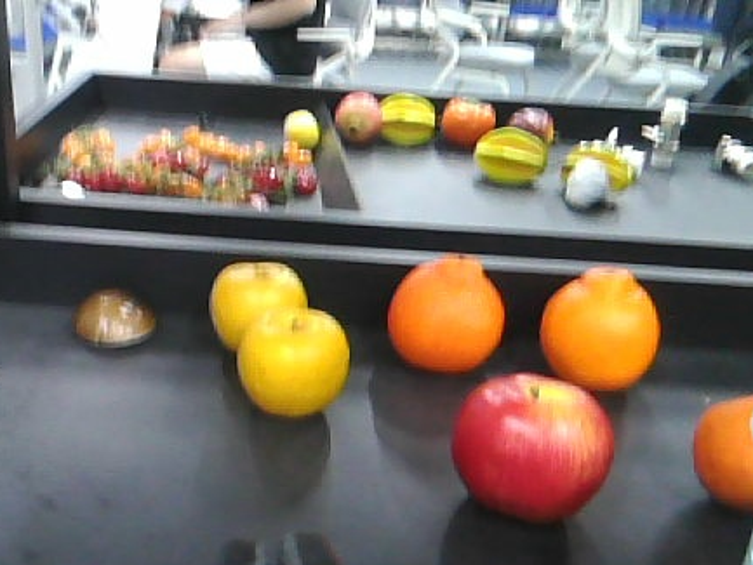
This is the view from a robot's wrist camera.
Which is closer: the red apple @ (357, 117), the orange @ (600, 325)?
orange

